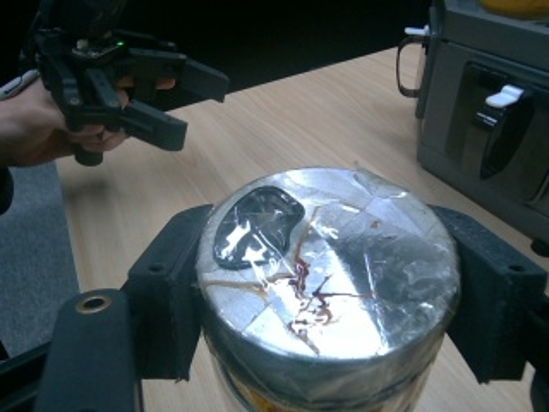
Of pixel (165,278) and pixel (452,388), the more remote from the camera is pixel (452,388).
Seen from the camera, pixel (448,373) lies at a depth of eight inches.
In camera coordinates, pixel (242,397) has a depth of three inches.
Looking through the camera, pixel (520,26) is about nine inches away.
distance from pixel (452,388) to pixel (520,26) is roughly nine inches
